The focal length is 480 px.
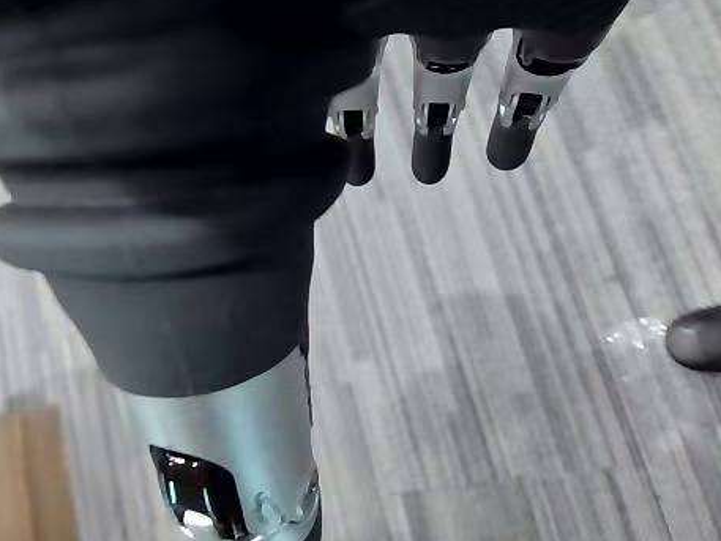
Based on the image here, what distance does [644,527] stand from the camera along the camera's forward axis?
0.54 metres

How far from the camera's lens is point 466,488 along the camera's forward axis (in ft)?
2.10

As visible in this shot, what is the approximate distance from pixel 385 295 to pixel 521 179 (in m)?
0.25

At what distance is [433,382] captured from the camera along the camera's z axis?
67.6 cm

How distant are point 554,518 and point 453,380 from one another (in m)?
0.20

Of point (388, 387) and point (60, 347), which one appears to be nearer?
point (388, 387)

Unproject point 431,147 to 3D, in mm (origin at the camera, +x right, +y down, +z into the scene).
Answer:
(26, -44, 174)

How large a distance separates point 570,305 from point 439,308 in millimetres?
171

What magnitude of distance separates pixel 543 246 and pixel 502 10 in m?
0.59

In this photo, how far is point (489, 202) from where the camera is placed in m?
0.65

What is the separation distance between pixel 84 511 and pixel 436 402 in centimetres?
104.3

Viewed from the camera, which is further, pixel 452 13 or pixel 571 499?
pixel 571 499

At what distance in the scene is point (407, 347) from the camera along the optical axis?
2.303 ft

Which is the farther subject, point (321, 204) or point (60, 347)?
point (60, 347)

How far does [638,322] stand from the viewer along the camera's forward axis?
0.56 metres

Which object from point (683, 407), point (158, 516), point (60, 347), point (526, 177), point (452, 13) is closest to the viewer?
point (452, 13)

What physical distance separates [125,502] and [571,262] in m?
1.09

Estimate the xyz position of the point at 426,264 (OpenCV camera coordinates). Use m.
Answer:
(0.096, -0.009, 0.694)

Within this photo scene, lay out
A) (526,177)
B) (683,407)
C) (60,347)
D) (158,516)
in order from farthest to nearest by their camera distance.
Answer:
(60,347), (158,516), (526,177), (683,407)

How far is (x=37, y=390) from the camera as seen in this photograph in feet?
4.39

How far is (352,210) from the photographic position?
77.3 centimetres

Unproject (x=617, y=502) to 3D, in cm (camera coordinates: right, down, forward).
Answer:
(30.0, 27.1, 55.1)

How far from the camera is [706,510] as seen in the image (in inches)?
20.03
